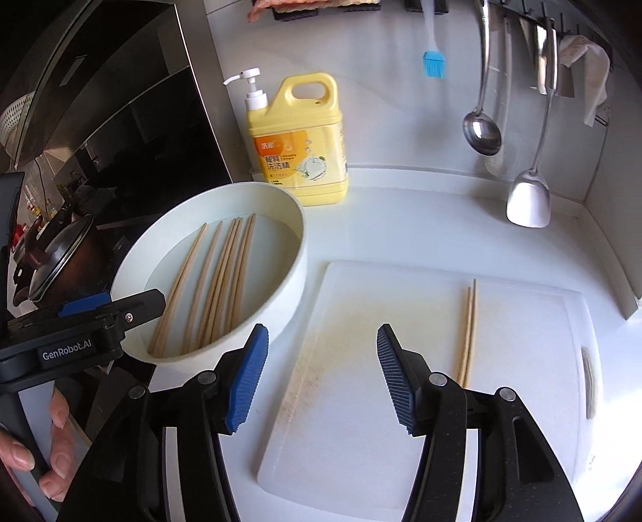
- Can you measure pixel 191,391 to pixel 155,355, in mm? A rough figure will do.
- approx 239 millimetres
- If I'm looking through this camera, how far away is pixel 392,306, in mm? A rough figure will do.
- Close to 256 millimetres.
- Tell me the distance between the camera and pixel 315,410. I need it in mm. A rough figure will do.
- 200 millimetres or so.
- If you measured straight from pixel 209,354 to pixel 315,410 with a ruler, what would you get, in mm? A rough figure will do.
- I'd say 105 millimetres.
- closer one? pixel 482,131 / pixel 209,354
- Pixel 209,354, by the look of it.
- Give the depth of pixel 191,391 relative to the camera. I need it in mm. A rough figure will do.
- I'd estimate 66 millimetres.
